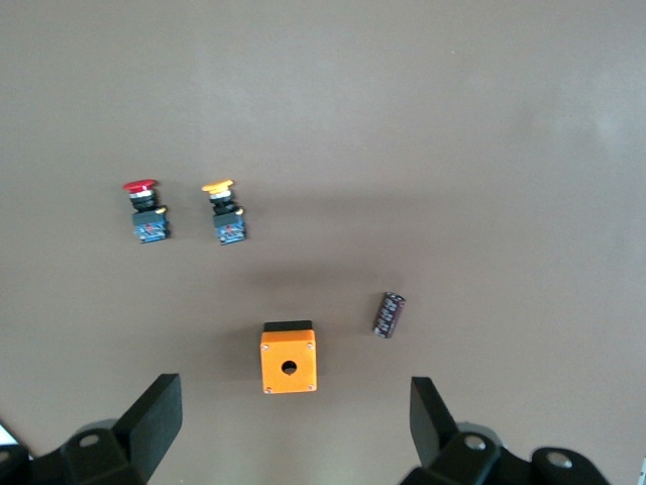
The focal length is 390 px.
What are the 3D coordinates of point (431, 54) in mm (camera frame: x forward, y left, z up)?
(495, -135, 242)

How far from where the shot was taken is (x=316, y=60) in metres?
0.486

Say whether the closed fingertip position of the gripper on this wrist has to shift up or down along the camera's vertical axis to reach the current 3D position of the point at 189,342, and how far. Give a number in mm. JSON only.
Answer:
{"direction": "down", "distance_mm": 84}

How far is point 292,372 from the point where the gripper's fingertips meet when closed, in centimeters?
38.7

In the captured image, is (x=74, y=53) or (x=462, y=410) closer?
(x=74, y=53)

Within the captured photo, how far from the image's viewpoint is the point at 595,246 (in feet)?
1.921

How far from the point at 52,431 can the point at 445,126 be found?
731mm

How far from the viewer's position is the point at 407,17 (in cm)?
48.2

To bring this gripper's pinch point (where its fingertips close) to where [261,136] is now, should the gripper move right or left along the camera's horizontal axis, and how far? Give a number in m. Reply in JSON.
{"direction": "left", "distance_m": 0.071}

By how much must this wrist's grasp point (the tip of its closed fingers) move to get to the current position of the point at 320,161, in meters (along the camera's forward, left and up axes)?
(0.355, -0.004, 0.170)

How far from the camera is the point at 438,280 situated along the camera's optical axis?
578 millimetres

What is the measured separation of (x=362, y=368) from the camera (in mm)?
607

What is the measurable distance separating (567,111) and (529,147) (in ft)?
0.222

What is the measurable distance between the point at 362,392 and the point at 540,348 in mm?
295

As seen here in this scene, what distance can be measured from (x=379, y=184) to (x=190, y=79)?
275 mm

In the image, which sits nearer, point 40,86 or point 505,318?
point 40,86

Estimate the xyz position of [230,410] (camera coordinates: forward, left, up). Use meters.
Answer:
(0.608, 0.148, -0.260)

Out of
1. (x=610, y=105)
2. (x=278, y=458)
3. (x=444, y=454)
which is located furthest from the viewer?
(x=278, y=458)

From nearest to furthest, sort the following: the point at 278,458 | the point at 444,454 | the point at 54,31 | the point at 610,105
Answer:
the point at 444,454, the point at 54,31, the point at 610,105, the point at 278,458

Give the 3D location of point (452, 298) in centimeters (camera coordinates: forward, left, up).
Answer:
(58.8, -19.2, -8.2)

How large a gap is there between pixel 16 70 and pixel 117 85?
0.375ft

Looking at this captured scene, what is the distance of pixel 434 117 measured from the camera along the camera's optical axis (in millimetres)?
516

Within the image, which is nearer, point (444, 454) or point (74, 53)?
point (444, 454)

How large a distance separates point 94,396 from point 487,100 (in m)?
0.705

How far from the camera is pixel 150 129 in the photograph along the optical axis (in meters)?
0.492

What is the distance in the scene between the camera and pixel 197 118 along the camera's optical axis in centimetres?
49.2

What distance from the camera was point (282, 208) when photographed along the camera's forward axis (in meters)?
0.531
